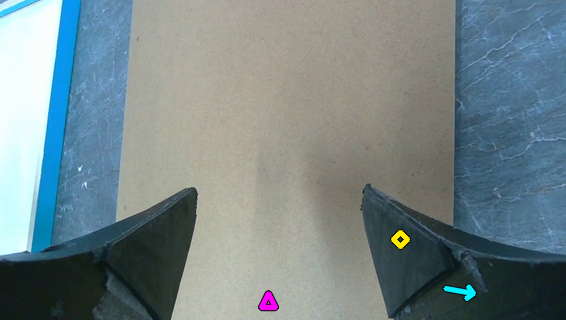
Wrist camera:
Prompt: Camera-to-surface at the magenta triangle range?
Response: It's roughly 8.2 inches from the lens.

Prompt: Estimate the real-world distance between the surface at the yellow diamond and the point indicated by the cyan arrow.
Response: Estimated: 1.5 inches.

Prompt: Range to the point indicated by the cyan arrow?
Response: Estimated at 2.5 inches.

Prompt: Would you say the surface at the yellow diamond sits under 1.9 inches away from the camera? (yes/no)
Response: no

